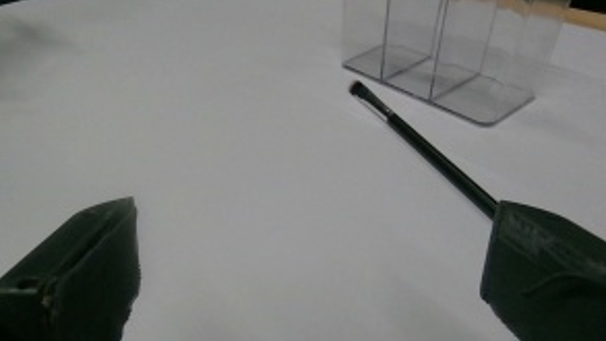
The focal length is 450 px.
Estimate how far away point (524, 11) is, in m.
0.226
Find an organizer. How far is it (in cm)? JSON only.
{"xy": [453, 19], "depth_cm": 25.6}
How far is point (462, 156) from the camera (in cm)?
25.3
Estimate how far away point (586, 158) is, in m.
0.243
